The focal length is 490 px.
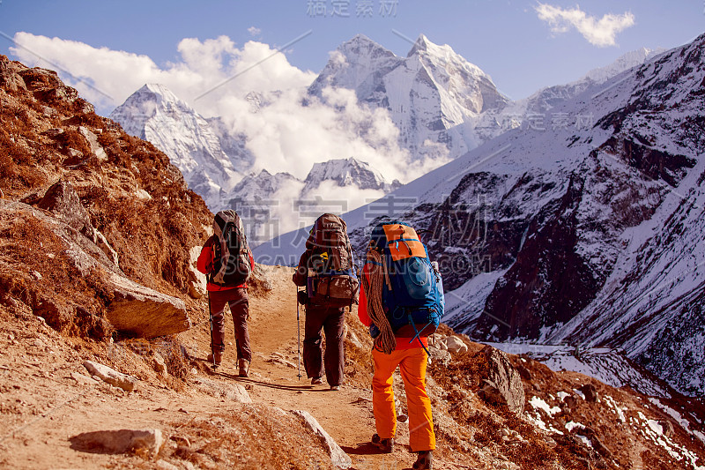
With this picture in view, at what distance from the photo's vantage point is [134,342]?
18.8 ft

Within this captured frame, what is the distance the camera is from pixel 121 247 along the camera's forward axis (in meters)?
9.27

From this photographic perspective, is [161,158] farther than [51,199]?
Yes

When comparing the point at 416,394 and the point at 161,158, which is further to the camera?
the point at 161,158

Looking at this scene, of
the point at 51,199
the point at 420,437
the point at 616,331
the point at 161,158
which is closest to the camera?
the point at 420,437

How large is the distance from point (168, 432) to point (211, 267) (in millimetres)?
3946

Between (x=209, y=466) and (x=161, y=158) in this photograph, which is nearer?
(x=209, y=466)

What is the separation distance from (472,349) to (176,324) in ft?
32.4

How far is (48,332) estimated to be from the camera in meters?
4.79

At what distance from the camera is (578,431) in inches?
436

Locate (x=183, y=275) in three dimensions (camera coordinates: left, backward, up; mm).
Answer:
(3857, -11266, -927)

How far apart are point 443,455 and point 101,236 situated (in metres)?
6.58

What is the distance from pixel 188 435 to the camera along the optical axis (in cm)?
376

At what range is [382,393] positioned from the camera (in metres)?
5.18

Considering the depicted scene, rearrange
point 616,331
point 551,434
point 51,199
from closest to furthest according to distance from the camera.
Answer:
point 51,199 → point 551,434 → point 616,331

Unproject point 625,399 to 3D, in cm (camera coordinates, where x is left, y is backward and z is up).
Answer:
(-1002, -1811, -605)

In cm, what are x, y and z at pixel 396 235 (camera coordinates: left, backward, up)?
(-46, -521, -1)

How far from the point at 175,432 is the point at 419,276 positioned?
8.70 ft

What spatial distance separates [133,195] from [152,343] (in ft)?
21.5

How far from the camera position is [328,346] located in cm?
721

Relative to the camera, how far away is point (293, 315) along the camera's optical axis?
44.4 feet

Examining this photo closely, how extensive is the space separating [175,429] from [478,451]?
4.27 meters

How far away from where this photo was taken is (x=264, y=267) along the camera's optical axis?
18.6 meters
